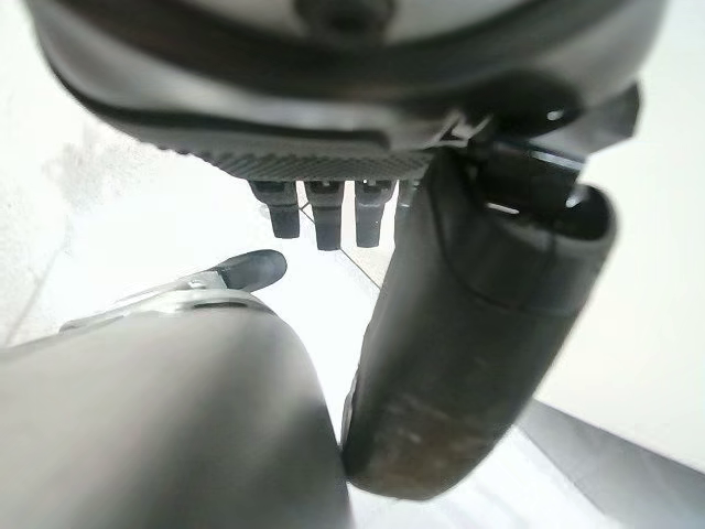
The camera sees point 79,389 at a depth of 0.062 meters.
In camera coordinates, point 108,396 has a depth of 0.062 meters.
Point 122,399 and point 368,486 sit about 0.055 meters from each other.
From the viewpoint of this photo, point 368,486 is 0.079 meters away.
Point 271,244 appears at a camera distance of 0.631 meters.
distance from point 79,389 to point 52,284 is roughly 0.640 meters
